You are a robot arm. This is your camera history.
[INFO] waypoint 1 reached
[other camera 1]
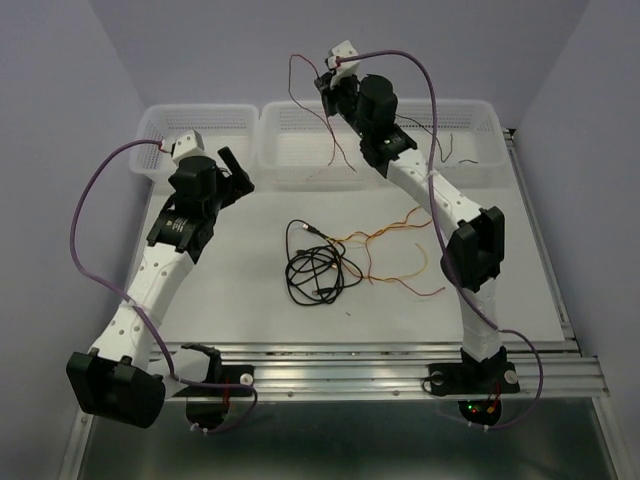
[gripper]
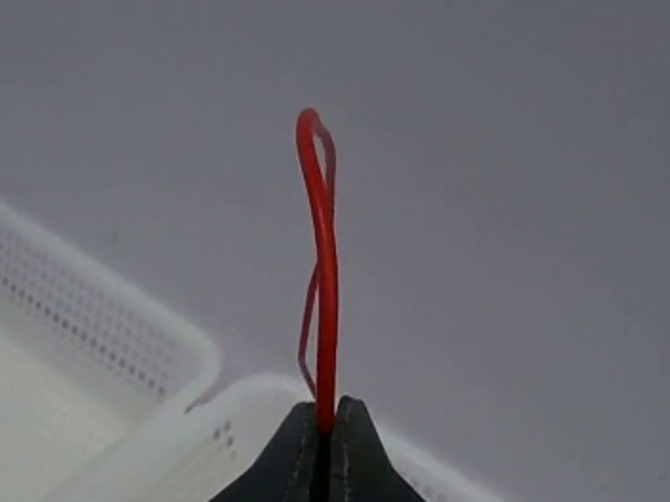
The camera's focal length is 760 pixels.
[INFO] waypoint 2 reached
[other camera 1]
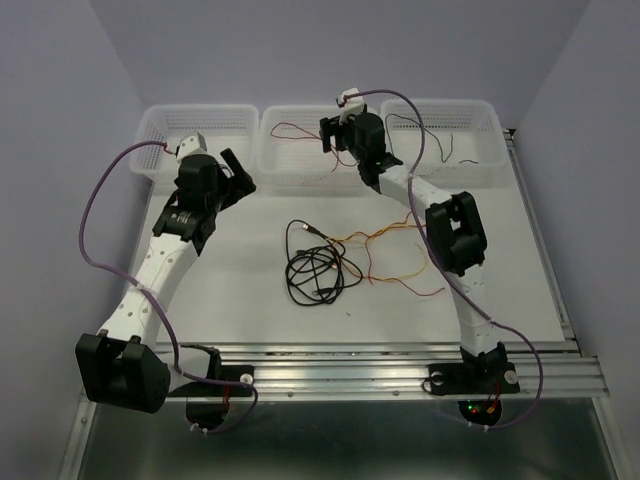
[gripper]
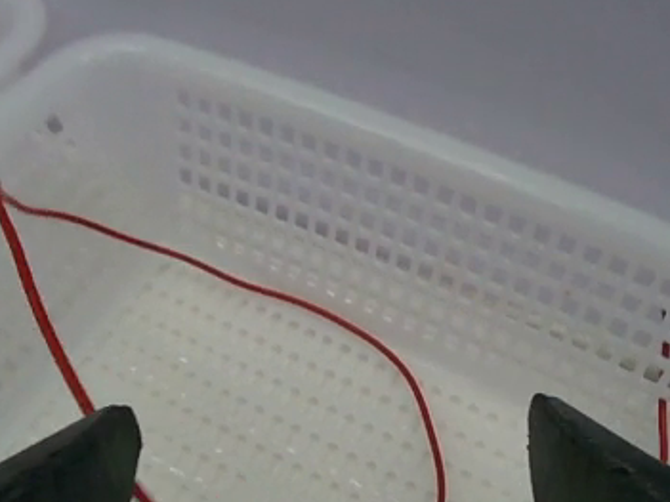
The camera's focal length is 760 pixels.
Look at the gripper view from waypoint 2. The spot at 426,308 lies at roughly 354 mm from the camera.
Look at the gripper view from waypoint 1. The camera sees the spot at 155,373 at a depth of 561 mm.
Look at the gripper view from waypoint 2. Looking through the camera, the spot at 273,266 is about 378 mm away.
